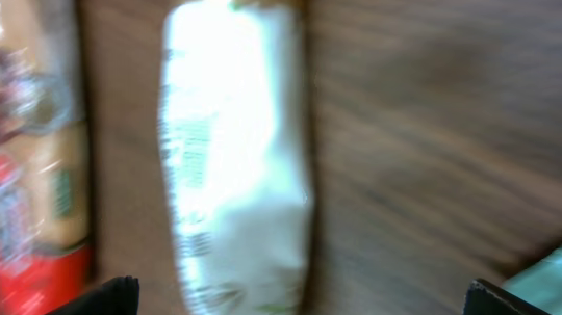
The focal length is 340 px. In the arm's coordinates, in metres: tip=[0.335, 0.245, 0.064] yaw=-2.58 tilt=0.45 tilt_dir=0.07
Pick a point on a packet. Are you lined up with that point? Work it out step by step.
Packet: pixel (27, 139)
Going straight down, the gripper lands at: (360, 215)
Error right in the image ≈ -0.188 m
Error up in the image ≈ 0.030 m
Image right, in the arm's axes = (cos(yaw), sin(yaw)) = (cos(-2.58), sin(-2.58)) = (-0.846, -0.533)
Image up, in the arm's axes = (-sin(yaw), cos(yaw)) = (0.533, -0.846)
Move = error right · image right + error up · image up = -0.188 · (-0.846, -0.533) + 0.030 · (0.533, -0.846) = (0.175, 0.075) m
New position = tip + move = (0.335, 0.245) + (0.175, 0.075) = (0.510, 0.320) m
Length of the move = √(0.175² + 0.075²) = 0.190 m
Lined up (within 0.02 m)? 0.190 ≥ 0.02, so no
